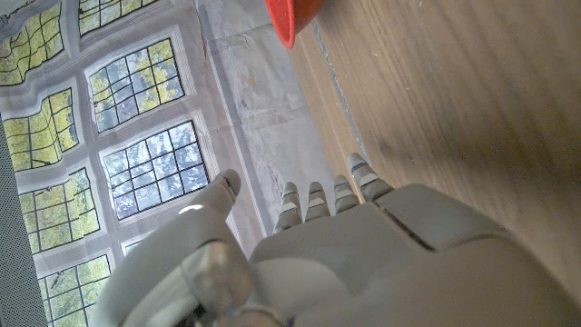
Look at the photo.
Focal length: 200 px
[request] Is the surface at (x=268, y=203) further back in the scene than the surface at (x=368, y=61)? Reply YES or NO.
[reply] YES
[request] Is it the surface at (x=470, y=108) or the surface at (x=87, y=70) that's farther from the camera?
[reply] The surface at (x=87, y=70), by depth.
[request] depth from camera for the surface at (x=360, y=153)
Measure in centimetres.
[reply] Somewhere near 26.7cm.
